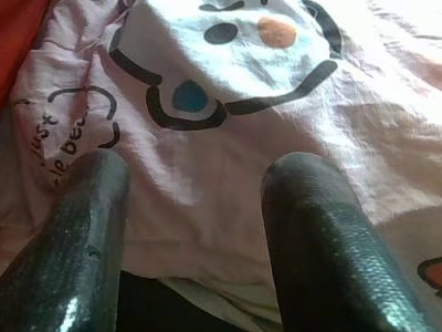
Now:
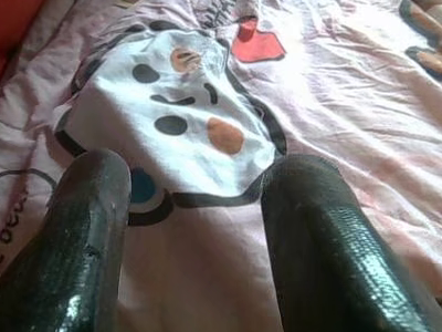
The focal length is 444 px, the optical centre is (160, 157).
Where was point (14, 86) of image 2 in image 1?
[63, 9]
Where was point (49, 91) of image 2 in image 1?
[96, 12]
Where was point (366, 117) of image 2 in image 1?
[419, 24]
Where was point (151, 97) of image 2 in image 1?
[200, 8]
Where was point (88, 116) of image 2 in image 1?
[139, 34]
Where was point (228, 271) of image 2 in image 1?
hidden
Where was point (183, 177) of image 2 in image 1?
[234, 87]
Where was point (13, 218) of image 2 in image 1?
[76, 131]
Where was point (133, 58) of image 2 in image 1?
out of view
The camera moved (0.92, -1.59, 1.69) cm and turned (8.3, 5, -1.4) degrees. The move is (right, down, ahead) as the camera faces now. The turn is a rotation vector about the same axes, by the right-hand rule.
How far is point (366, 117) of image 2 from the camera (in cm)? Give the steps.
In image 1: (419, 24)
Lens distortion: too large to triangulate
Depth ≈ 35.2 cm
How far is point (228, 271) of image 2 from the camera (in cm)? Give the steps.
In image 1: hidden, so can't triangulate
Depth ≈ 26.6 cm
